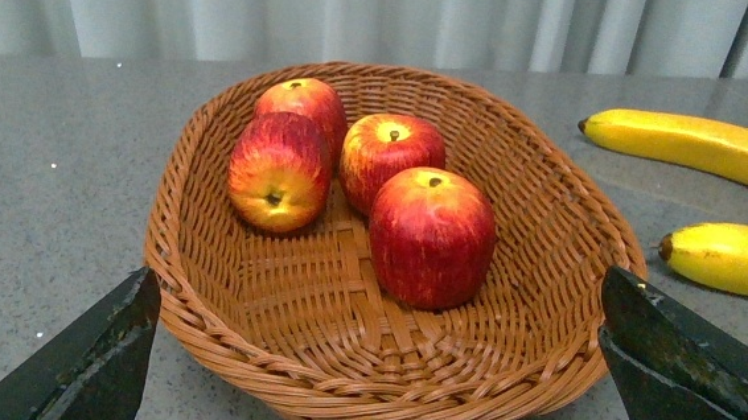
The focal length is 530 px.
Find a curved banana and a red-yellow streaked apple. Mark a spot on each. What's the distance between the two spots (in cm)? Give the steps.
Curved banana: pixel (705, 144), depth: about 43.6 cm
Red-yellow streaked apple: pixel (385, 144), depth: about 33.0 cm
Gap across the image: about 28.0 cm
Depth gap = 43.6 - 33.0 = 10.6 cm
Distance = sqrt(gap across the image^2 + depth gap^2) = sqrt(28.0^2 + 10.6^2) = 29.9 cm
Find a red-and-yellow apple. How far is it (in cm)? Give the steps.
Location: (432, 219)
Opposite edges: (432, 168), (432, 308)
Size in pixels = 308 - 168 = 140 px
Physical size: about 7.4 cm
Depth = focal length * physical size / size in pixels = 530 * 7.4 / 140 = 28.0 cm
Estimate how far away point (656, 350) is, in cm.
8.3
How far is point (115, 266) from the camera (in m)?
0.330
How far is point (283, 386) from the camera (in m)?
0.176
